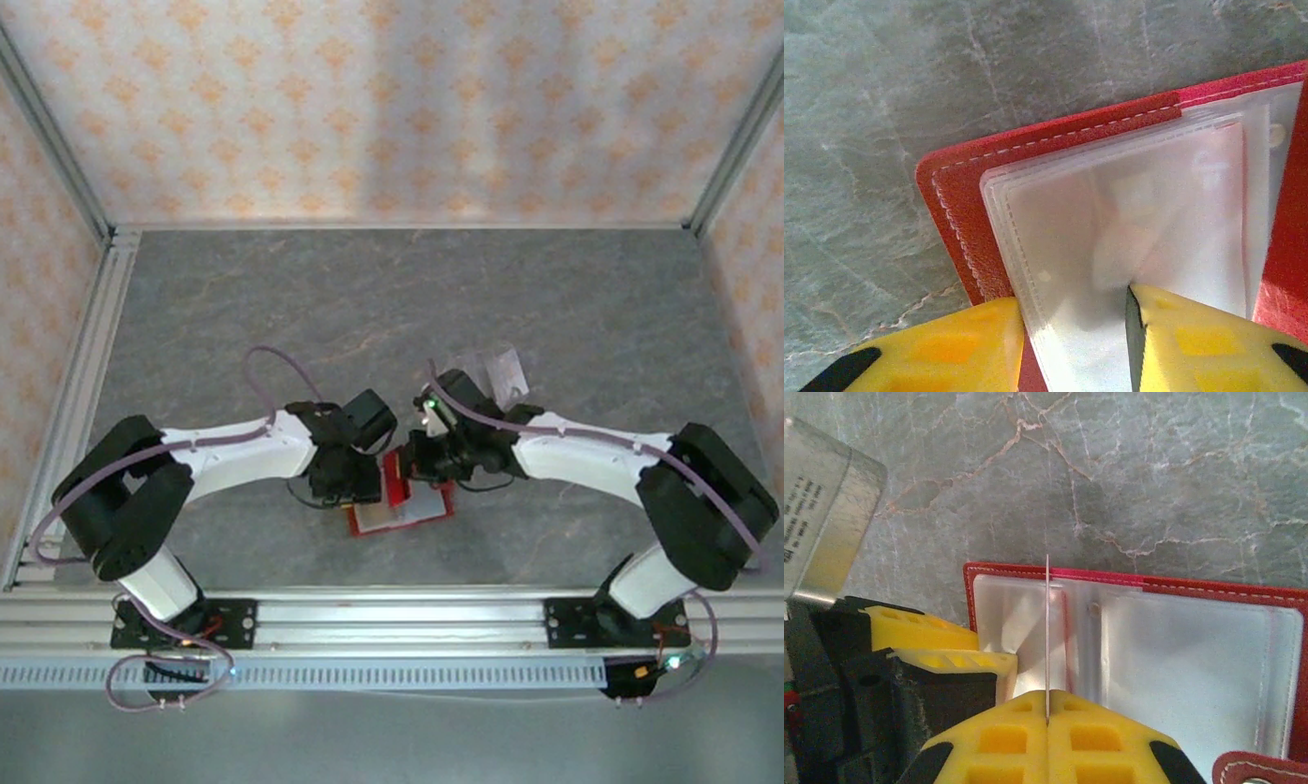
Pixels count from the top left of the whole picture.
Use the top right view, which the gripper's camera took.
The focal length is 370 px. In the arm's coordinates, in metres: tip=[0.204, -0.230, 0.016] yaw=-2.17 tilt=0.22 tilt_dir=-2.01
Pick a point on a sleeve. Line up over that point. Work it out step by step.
Sleeve: pixel (1149, 222)
Going straight down, the gripper lands at: (1073, 304)
Error right in the image ≈ 0.018 m
Error up in the image ≈ 0.023 m
Image right, in the arm's axes = (cos(yaw), sin(yaw)) = (cos(-2.17), sin(-2.17)) = (-0.564, -0.826)
Image up, in the arm's axes = (-sin(yaw), cos(yaw)) = (0.826, -0.564)
Move = error right × image right + error up × image up = 0.018 × (-0.564, -0.826) + 0.023 × (0.826, -0.564) = (0.009, -0.028) m
Goal = tip + move = (0.204, -0.230) + (0.009, -0.028) = (0.213, -0.258) m
Distance to move = √(0.009² + (-0.028)²) = 0.029 m
Already lined up (within 0.02 m)? 0.029 ≥ 0.02, so no
